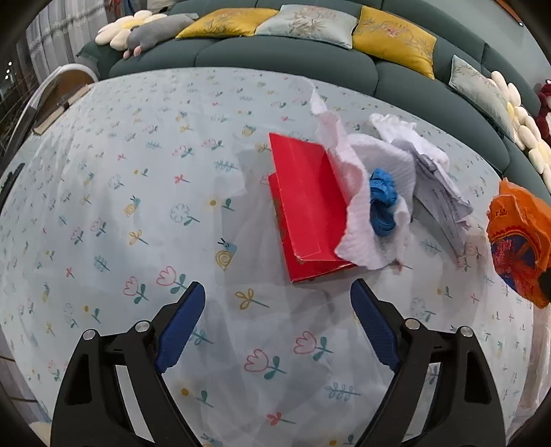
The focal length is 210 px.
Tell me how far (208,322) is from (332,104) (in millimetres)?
287

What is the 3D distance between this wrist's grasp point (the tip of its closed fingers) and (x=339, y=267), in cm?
4.2

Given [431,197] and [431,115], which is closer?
[431,197]

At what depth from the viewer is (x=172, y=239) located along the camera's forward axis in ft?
0.455

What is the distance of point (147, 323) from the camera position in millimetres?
70

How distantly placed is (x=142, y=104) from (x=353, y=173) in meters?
0.333

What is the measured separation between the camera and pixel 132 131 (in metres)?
0.206

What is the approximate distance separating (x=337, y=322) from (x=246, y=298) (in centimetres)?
5.9

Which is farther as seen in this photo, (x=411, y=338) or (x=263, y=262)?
(x=263, y=262)

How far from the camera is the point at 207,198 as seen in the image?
0.159 meters

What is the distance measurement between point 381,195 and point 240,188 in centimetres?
10.8

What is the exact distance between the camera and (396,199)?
142mm

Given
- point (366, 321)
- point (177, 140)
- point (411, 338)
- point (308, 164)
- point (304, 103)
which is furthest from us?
point (304, 103)

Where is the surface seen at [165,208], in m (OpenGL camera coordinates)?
(-0.088, 0.012, -0.152)

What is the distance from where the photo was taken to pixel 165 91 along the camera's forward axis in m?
0.267

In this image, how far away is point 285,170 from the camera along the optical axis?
4.64 inches

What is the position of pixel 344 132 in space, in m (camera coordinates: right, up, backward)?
(0.044, 0.058, -0.123)

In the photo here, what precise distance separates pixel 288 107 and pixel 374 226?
184 mm

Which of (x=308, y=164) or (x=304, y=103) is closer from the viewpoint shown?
(x=308, y=164)

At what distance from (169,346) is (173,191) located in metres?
0.129

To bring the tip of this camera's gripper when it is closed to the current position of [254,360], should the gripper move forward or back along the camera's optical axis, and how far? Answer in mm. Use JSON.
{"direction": "back", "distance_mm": 28}

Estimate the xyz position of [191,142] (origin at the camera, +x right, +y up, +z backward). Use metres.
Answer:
(-0.086, 0.083, -0.193)

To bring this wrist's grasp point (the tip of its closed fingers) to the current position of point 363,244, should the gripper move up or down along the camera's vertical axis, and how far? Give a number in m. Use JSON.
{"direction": "up", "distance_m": 0.023}

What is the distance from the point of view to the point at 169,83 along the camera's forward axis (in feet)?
0.937

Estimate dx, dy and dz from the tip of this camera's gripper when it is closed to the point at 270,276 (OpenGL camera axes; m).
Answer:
(-0.004, 0.001, -0.001)

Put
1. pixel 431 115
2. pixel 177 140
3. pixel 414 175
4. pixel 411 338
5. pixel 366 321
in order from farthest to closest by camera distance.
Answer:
pixel 431 115 → pixel 177 140 → pixel 414 175 → pixel 366 321 → pixel 411 338

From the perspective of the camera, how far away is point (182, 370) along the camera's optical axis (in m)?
0.094
